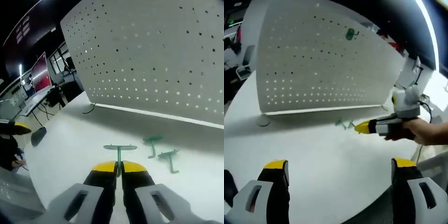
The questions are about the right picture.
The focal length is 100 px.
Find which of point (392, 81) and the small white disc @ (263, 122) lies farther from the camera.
point (392, 81)
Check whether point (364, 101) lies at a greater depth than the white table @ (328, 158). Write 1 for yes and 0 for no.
1
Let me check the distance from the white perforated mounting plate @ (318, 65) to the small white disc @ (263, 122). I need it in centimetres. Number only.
26
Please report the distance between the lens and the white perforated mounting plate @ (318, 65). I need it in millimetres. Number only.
287
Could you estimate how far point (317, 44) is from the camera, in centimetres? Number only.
24
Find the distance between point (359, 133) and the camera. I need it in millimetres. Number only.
364
